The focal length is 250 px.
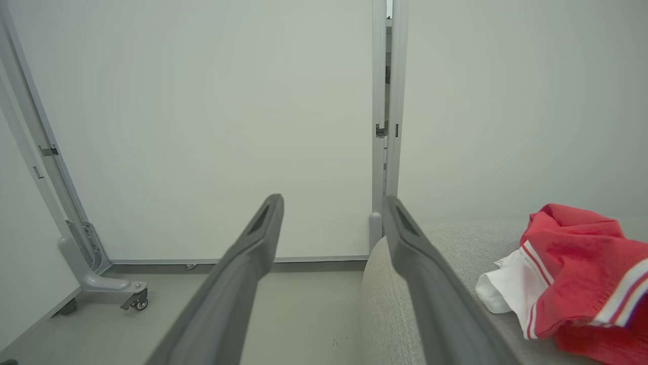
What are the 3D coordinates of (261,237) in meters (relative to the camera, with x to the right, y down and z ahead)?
(-0.021, 0.019, 0.085)

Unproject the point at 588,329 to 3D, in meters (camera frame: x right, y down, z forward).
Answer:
(0.228, 0.128, 0.199)

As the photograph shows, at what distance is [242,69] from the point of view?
2.061 feet

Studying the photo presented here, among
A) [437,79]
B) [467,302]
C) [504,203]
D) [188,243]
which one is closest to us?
[467,302]

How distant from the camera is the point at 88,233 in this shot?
2.648 ft

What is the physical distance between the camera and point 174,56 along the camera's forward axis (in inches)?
24.44

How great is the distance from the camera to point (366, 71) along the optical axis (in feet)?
2.03

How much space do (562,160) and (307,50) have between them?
0.75 metres

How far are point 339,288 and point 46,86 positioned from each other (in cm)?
103.2

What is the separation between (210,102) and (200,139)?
11.0 centimetres

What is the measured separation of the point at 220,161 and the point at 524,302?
710 millimetres

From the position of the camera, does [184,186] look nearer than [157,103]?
No

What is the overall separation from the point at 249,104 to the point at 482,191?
698mm

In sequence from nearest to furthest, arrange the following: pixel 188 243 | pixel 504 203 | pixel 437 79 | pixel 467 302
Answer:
pixel 467 302
pixel 437 79
pixel 504 203
pixel 188 243

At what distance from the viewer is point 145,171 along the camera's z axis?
2.411 ft

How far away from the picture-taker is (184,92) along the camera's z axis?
0.65 meters

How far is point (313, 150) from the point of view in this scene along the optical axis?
69.4 cm

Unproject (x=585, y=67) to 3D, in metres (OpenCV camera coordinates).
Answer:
(0.655, -0.285, 0.584)

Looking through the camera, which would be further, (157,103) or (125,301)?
(125,301)

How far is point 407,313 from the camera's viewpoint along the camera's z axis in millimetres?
306

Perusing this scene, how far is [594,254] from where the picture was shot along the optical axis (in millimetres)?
189

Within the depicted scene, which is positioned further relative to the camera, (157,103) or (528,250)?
(157,103)

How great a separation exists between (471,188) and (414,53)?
0.40 m
